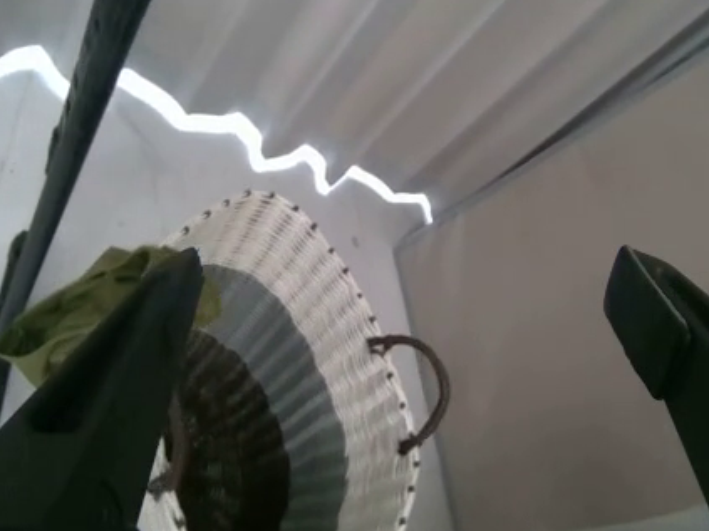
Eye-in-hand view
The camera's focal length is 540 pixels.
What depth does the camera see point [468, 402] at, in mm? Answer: 1213 millimeters
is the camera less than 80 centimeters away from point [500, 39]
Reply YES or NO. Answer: NO
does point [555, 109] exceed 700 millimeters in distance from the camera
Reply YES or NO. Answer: YES
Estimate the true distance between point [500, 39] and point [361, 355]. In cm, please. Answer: 80.0 centimeters
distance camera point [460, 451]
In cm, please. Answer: 119.6 centimeters
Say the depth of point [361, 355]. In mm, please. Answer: 703 millimeters
